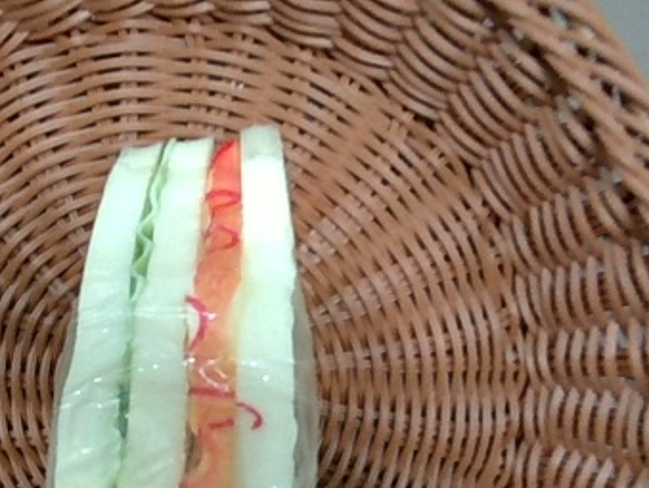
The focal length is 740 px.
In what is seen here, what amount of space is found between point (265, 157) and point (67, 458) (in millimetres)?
89

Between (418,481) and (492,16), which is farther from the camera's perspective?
(418,481)

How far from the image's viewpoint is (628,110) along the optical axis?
19.0 centimetres

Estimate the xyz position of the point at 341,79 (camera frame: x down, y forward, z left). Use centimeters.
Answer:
(-4.8, 22.6, -0.4)

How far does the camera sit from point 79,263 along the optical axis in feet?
0.737

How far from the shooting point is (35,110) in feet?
0.722

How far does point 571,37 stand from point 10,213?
0.534 ft

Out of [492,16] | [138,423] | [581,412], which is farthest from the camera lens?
[581,412]

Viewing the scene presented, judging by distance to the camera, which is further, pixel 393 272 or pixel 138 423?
pixel 393 272

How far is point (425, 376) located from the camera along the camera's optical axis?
0.749 ft

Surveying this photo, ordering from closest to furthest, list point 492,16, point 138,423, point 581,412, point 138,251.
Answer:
point 138,423, point 138,251, point 492,16, point 581,412

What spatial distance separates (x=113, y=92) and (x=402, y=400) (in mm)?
128

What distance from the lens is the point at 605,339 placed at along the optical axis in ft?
0.681

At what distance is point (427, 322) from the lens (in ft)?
0.749

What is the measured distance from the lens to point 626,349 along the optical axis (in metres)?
0.203

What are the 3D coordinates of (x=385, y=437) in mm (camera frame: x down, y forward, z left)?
(60, 229, -19)

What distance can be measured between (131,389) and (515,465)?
0.136m

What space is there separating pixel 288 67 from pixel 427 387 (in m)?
0.105

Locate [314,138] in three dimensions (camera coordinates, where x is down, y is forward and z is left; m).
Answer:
(-0.031, 0.226, 0.003)

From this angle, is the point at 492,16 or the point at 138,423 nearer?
the point at 138,423

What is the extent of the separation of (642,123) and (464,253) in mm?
61

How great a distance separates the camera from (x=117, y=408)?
0.473 feet

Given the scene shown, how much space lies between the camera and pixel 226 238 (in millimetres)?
169
